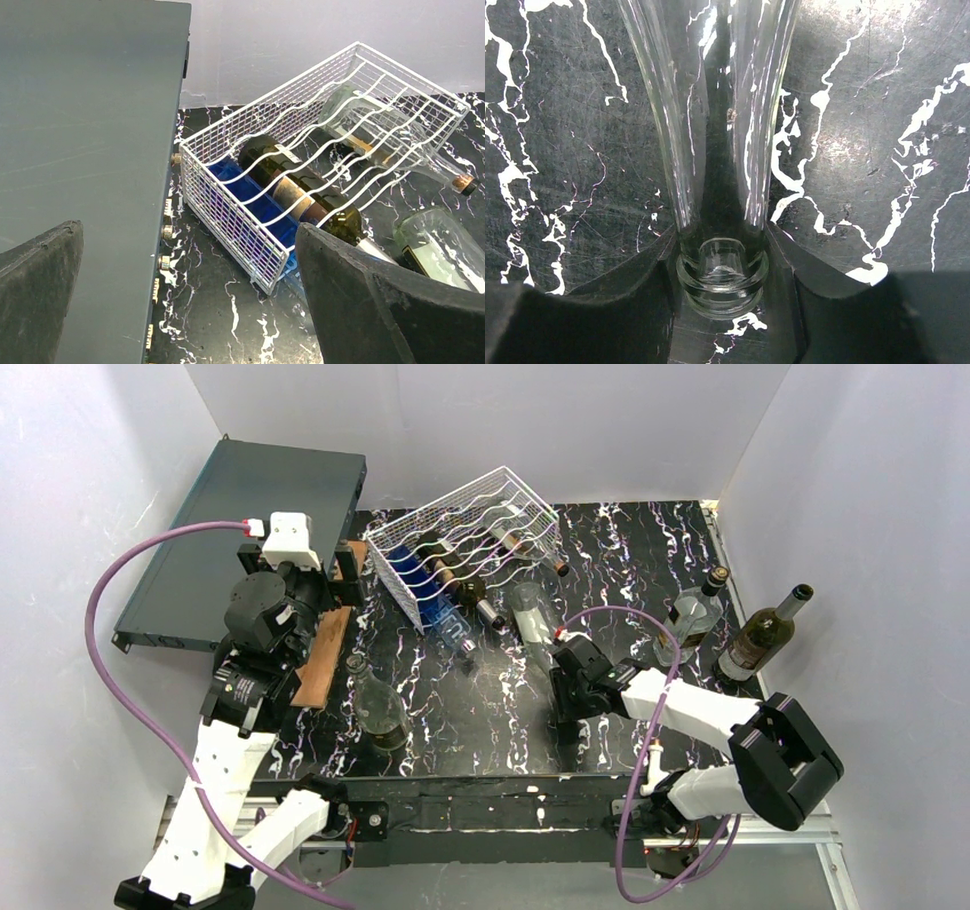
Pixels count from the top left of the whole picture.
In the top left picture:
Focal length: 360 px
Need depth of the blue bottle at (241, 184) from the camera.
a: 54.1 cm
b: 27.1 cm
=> a: 54.1 cm
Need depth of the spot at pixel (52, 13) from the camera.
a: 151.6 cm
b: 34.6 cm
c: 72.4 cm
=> b: 34.6 cm
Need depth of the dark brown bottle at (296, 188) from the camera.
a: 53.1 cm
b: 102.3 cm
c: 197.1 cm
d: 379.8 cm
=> a: 53.1 cm
